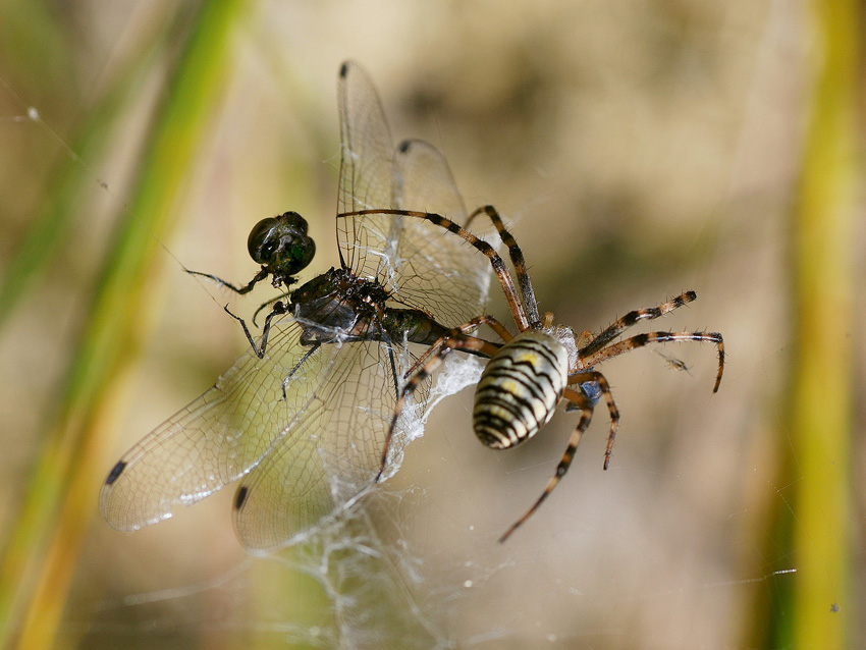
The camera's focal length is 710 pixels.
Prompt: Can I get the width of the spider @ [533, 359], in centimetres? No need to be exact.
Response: 2 centimetres

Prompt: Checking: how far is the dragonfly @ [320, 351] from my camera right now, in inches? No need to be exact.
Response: 3 inches

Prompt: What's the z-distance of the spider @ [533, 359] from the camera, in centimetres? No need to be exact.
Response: 6 centimetres

